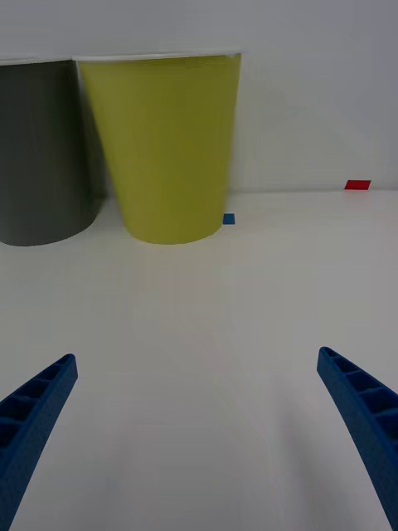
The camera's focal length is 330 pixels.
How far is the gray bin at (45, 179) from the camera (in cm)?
42.0
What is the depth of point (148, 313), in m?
0.347
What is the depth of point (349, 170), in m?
0.576
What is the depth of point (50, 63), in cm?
36.6
